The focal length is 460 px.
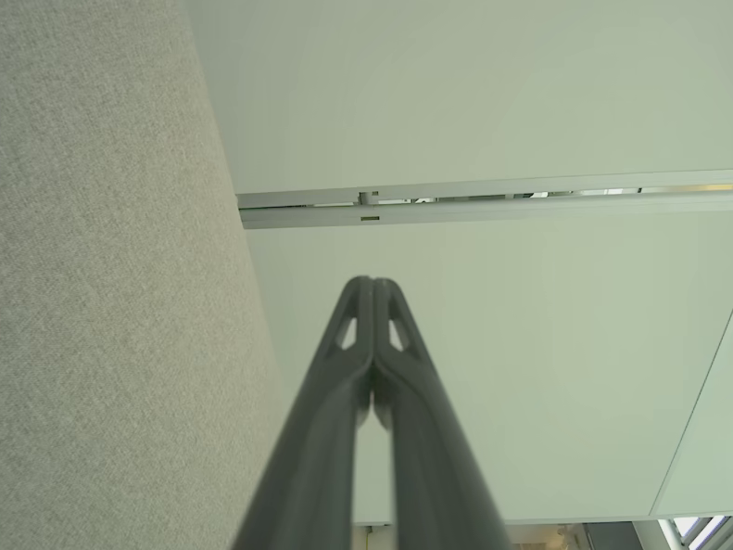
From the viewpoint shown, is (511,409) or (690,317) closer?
(690,317)

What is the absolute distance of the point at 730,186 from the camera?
2.556 feet

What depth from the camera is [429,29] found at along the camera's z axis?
0.674m

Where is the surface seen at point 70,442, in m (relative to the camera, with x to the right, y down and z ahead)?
(-0.139, 0.079, 0.208)

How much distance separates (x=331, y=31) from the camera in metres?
0.678

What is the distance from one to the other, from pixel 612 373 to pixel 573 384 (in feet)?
0.289

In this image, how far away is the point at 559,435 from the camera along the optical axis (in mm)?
1131

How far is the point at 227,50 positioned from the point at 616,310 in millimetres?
877

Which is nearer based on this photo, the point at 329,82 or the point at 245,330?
the point at 245,330

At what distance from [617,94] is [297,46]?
511mm

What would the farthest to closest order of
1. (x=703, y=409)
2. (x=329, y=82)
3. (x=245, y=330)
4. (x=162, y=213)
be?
(x=703, y=409) → (x=329, y=82) → (x=245, y=330) → (x=162, y=213)

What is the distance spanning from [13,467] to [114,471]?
2.66 inches

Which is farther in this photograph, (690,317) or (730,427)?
(730,427)

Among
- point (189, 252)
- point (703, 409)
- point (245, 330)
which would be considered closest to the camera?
point (189, 252)

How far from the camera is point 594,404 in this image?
107.3 centimetres

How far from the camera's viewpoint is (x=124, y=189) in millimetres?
254

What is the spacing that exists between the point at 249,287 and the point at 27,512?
1.015ft

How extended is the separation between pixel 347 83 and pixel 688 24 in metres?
0.517

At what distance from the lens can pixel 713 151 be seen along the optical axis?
2.488 ft

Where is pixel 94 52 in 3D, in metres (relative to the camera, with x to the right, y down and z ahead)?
(-0.144, -0.118, 0.230)

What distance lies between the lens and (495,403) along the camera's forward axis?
3.545 feet

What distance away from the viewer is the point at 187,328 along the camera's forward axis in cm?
32.5

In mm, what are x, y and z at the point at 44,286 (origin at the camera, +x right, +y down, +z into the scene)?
(-142, 5, 194)
